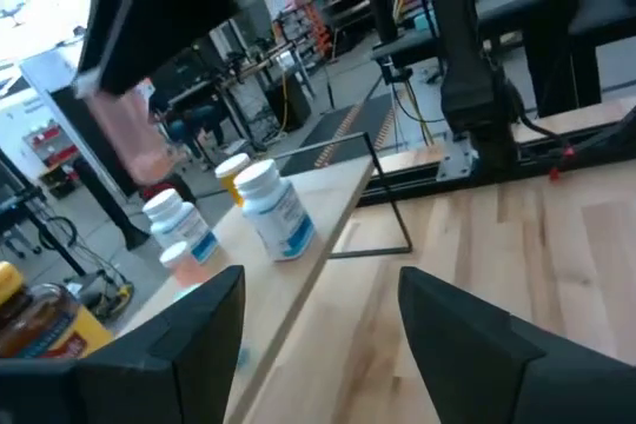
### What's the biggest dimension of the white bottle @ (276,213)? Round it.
9 centimetres

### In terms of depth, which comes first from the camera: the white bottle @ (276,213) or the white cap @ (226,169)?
the white bottle

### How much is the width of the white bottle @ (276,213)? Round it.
5 centimetres

